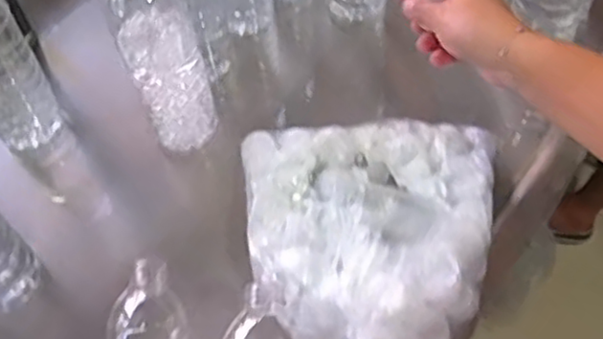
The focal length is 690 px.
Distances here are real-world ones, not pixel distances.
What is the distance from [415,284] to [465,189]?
4.23 inches

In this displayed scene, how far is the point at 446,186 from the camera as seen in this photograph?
0.58 metres

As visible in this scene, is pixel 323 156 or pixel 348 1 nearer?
pixel 323 156

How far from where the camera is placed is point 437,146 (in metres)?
0.59

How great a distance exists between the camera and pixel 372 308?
0.48 metres

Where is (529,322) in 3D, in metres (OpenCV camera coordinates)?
(0.532, 0.356, 1.607)

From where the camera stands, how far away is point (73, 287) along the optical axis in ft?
2.57

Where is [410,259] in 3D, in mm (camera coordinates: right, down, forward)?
(82, 68, 520)

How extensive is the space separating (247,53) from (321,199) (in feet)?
0.71

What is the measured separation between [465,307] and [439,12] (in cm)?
22.5

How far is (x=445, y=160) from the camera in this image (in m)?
0.59

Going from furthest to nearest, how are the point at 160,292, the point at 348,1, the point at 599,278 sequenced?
the point at 599,278 > the point at 348,1 > the point at 160,292

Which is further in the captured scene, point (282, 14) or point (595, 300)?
point (595, 300)

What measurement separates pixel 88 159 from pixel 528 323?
1229 millimetres

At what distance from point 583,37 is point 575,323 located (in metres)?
1.06

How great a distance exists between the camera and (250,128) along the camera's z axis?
28.72 inches

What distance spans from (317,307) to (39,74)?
1.057 ft

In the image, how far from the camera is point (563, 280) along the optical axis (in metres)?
1.59

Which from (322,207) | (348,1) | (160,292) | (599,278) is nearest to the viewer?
(160,292)

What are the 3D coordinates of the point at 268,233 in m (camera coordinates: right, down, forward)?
(-0.027, 0.051, 0.554)

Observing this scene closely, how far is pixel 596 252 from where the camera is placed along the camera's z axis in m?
1.55

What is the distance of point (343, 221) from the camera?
20.89 inches

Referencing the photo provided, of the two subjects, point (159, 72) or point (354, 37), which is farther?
point (354, 37)
